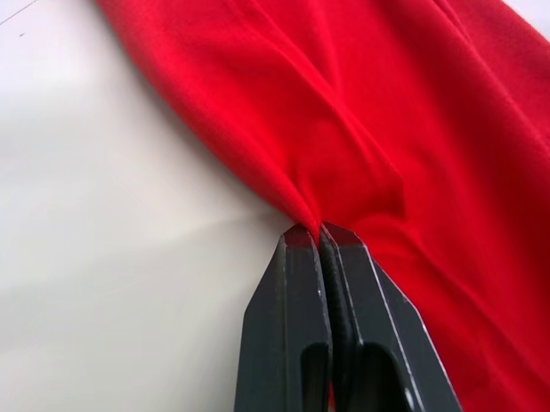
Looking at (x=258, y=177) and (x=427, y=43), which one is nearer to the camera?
(x=258, y=177)

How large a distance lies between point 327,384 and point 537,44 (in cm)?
15.4

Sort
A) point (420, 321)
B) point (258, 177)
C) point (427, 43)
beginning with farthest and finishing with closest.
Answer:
point (427, 43) → point (258, 177) → point (420, 321)

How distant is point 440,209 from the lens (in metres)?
0.104

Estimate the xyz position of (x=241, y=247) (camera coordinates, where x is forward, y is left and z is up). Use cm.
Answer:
(10.0, 1.0, -1.2)

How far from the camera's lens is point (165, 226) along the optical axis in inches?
3.89

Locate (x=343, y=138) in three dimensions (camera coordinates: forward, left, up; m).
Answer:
(0.103, -0.020, 0.020)

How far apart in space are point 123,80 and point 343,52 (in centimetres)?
7.8

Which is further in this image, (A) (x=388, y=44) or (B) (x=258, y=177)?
(A) (x=388, y=44)

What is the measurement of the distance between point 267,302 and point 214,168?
57 millimetres

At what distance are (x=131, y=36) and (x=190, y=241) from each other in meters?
0.072

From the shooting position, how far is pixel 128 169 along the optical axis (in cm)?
10.5

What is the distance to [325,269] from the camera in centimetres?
7.4

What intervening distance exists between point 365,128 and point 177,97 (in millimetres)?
58

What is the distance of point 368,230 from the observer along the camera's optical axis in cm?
9.8

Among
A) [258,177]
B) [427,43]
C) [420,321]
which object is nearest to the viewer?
[420,321]

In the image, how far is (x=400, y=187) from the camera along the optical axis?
0.339 feet

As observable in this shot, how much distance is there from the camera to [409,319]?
61mm

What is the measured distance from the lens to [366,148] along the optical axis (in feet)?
0.338

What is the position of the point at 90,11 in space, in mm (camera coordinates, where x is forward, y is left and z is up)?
(128, 69, 72)

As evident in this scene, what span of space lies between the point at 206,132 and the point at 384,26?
89 mm

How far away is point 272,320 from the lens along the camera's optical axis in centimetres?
6.0
